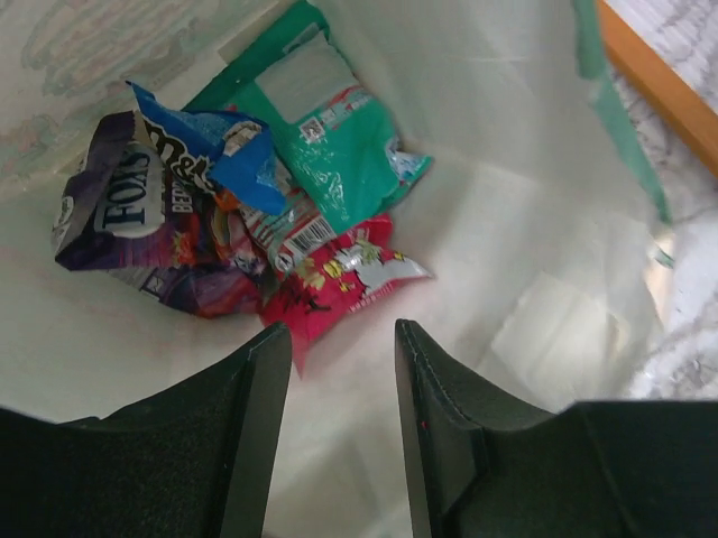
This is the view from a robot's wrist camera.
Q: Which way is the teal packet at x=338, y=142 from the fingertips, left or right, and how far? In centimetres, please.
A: Left by 0.6 centimeters.
